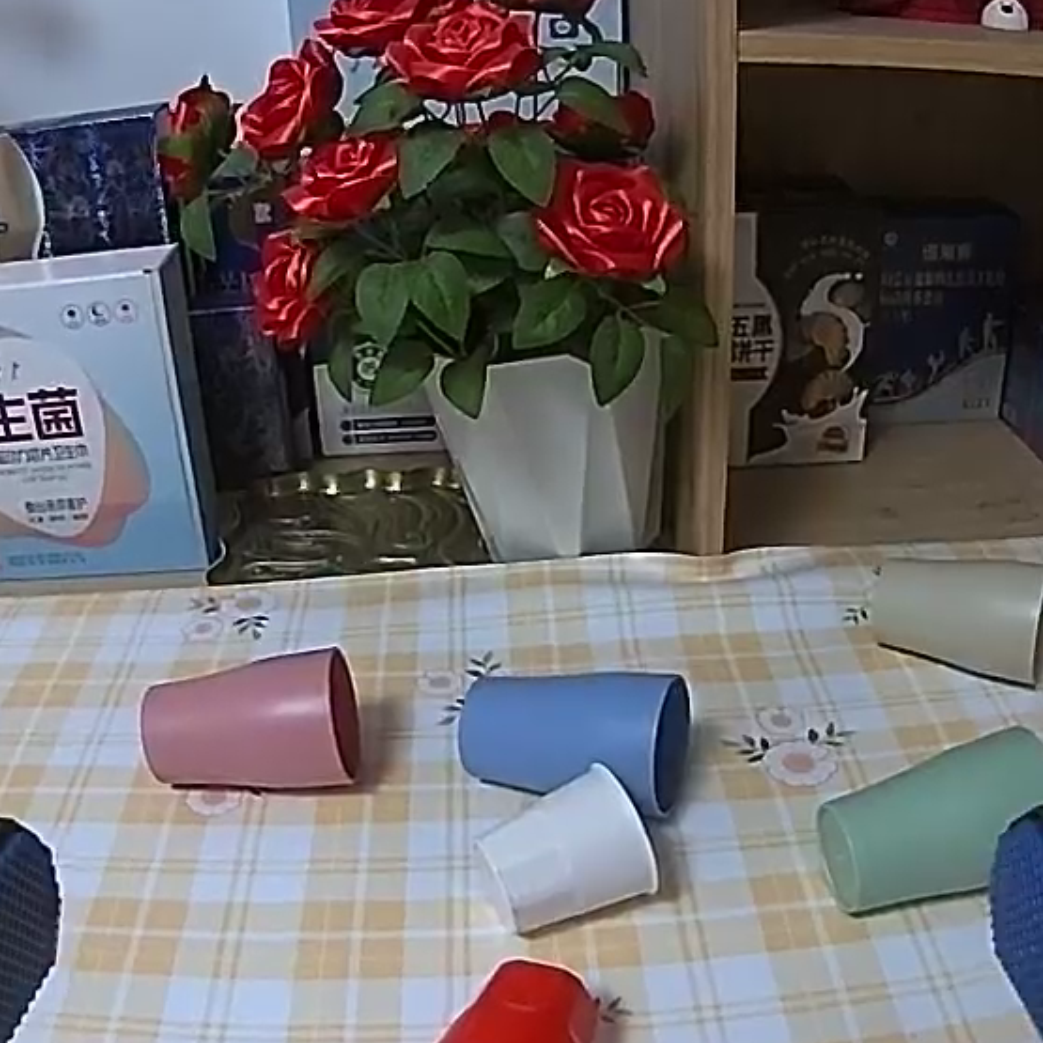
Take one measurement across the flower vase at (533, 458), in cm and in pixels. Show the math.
Actual span ≈ 13.3 cm
Endpoints: (457, 466), (659, 446)
Apparent span = √((659 − 457)² + (466 − 446)²) = 203 px
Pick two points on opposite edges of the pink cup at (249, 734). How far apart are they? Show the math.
Actual span ≈ 6.4 cm
Endpoints: (244, 664), (253, 790)
Apparent span = √((253 − 244)² + (790 − 664)²) = 126 px
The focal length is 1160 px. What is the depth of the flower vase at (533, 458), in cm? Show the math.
Distance from the camera = focal length × actual span ÷ apparent span = 1160 × 13.3 ÷ 203 = 76.0 cm
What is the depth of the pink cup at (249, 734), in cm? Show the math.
Distance from the camera = focal length × actual span ÷ apparent span = 1160 × 6.4 ÷ 126 = 58.9 cm
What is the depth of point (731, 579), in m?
0.747
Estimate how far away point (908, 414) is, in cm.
102.3
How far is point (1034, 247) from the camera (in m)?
1.024
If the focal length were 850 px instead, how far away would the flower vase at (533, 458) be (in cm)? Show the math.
Distance from the camera = focal length × actual span ÷ apparent span = 850 × 13.3 ÷ 203 = 55.7 cm
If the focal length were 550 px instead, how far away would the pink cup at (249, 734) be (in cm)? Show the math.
Distance from the camera = focal length × actual span ÷ apparent span = 550 × 6.4 ÷ 126 = 27.9 cm
